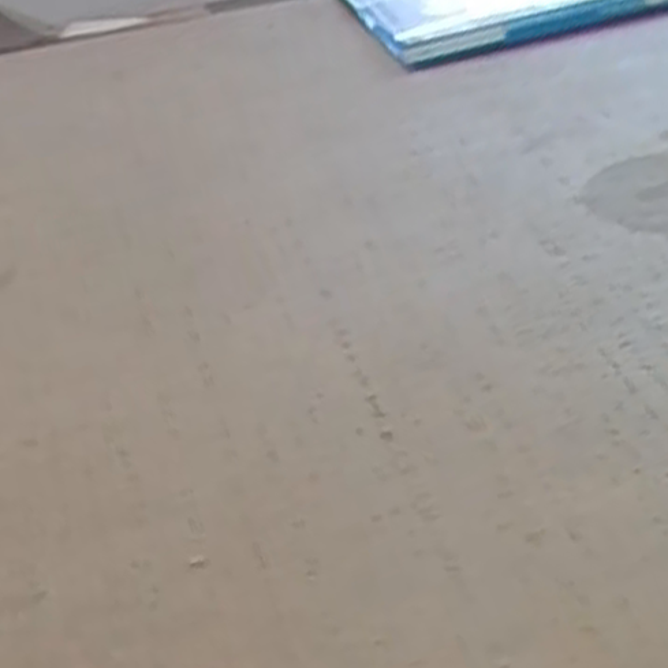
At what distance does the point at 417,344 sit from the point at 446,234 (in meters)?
0.137

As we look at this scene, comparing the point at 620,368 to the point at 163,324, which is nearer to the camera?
the point at 620,368

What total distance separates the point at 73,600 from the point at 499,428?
0.303 metres

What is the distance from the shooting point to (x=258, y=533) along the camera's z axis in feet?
2.175

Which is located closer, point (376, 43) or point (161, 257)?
point (161, 257)

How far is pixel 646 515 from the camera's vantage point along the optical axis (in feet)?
2.153

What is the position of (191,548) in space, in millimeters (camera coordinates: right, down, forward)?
(-90, 136, 659)

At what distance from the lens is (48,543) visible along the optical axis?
2.183 feet

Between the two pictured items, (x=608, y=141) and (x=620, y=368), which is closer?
(x=620, y=368)

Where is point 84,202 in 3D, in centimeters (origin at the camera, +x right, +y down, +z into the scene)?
(-24.0, -12.6, 100.5)

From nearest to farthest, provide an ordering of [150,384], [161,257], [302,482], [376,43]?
[302,482], [150,384], [161,257], [376,43]

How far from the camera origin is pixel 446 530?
666 mm

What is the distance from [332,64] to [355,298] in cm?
37.2

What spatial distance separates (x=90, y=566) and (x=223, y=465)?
0.384 feet

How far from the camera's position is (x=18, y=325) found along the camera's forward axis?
2.766ft

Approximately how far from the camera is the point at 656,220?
0.887 metres

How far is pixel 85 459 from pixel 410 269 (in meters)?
0.308

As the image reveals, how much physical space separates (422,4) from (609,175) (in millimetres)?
416

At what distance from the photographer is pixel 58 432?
2.472ft

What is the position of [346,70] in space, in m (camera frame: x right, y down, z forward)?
(0.013, -0.274, 1.099)

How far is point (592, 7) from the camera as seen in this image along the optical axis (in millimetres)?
1151

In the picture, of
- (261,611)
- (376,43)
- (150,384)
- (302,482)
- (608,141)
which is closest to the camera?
(261,611)

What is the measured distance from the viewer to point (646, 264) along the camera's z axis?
84.2cm
